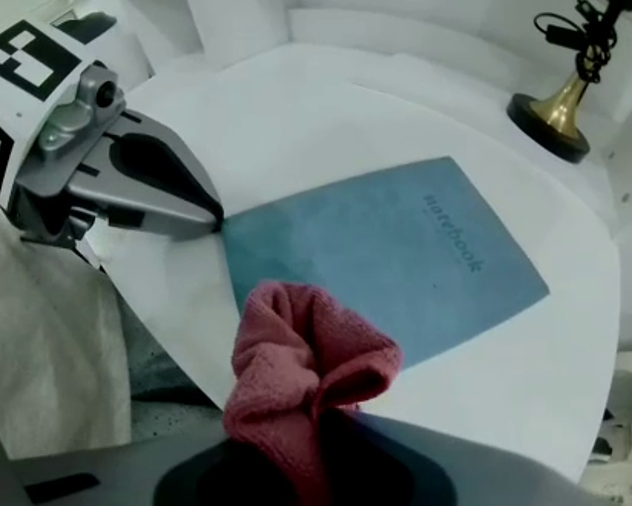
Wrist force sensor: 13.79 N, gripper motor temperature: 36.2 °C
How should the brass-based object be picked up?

Grip it firmly by its narrow upright part and keep the loose black cord from snagging.

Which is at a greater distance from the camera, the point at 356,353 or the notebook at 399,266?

The notebook at 399,266.

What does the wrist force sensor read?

13.79 N

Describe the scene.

A blue notebook lies on a white rounded table, with a reddish cloth held in the gripper in front of it. Another gripper with a black-and-white marker reaches in from the left, touching or close to the notebook's edge. A brass object with a black base and a black cord stands at the back right.

